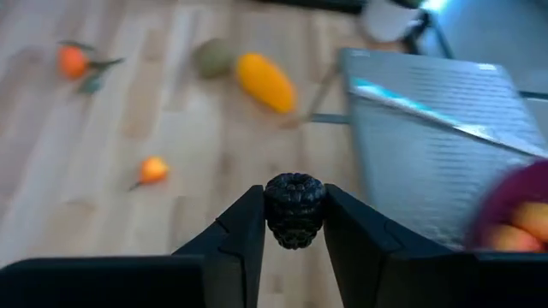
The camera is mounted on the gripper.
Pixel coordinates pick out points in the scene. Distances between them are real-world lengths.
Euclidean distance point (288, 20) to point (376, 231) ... 548 millimeters
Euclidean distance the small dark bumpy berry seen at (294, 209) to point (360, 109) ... 215 millimeters
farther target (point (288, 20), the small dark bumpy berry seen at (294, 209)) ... point (288, 20)
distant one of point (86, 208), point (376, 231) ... point (86, 208)
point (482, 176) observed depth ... 267 millimeters
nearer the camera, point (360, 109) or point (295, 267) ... point (360, 109)
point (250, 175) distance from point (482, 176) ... 256 millimeters
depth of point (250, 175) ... 376 millimeters
